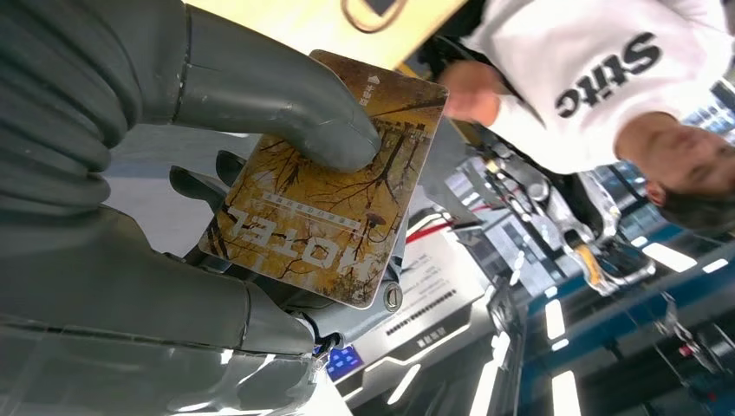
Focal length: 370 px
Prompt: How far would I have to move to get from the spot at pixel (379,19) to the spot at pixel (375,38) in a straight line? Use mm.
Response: About 32 mm

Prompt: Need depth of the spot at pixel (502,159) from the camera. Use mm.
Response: About 1875 mm

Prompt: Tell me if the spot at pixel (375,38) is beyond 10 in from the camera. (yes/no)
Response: Yes

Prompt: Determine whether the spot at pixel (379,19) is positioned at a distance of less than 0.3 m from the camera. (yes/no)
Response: No

